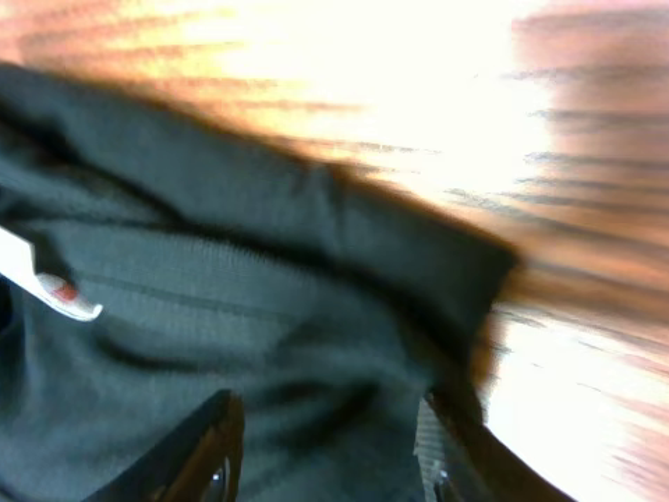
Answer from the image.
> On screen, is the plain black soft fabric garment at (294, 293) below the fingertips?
No.
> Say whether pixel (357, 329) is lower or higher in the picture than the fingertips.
In the picture, pixel (357, 329) appears higher than the fingertips.
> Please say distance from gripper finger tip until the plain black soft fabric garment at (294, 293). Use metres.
Estimated at 0.035 metres.
